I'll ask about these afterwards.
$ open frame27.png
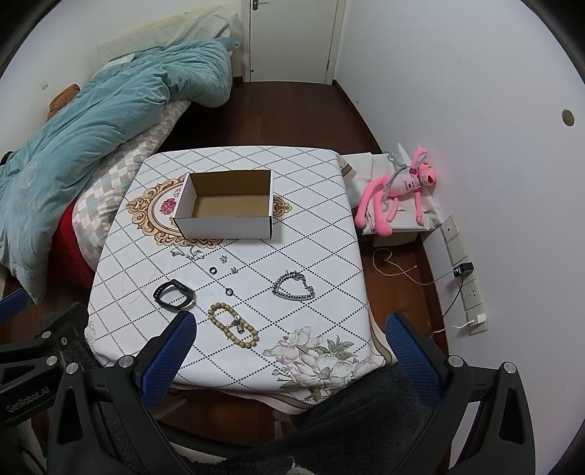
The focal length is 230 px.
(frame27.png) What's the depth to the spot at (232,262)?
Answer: 40.2 cm
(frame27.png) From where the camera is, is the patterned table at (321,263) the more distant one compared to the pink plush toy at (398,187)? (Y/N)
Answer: N
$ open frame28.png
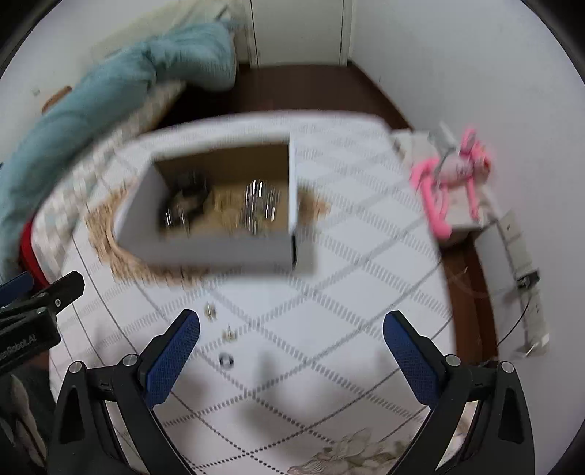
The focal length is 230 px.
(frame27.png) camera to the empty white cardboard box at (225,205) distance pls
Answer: 46.1 cm
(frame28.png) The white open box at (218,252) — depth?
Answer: 19.2 cm
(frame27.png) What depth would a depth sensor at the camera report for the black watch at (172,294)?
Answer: 36.1 cm
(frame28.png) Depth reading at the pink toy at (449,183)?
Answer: 58.4 cm
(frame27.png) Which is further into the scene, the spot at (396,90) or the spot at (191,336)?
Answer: the spot at (396,90)
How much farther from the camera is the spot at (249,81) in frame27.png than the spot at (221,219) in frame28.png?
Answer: 160.5 cm
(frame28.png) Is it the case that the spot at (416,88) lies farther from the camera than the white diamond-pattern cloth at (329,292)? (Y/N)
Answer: Y
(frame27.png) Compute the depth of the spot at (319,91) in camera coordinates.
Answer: 180.7 cm
